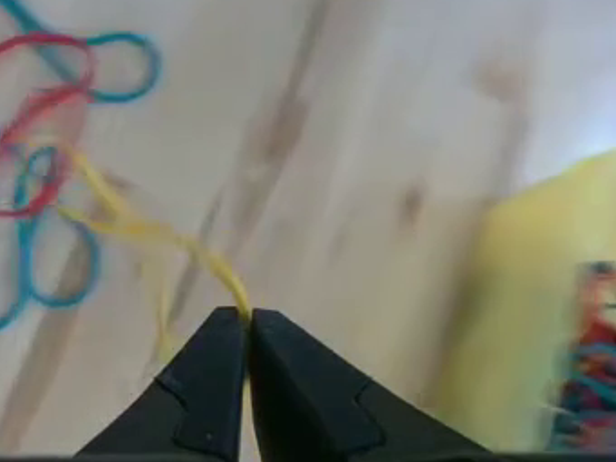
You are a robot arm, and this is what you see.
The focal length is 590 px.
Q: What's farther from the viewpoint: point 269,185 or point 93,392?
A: Point 269,185
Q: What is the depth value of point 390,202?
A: 272 mm
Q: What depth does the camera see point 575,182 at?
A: 246 mm
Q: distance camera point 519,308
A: 241 mm
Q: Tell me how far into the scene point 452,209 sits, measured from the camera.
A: 286 mm
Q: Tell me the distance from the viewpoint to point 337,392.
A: 74 mm
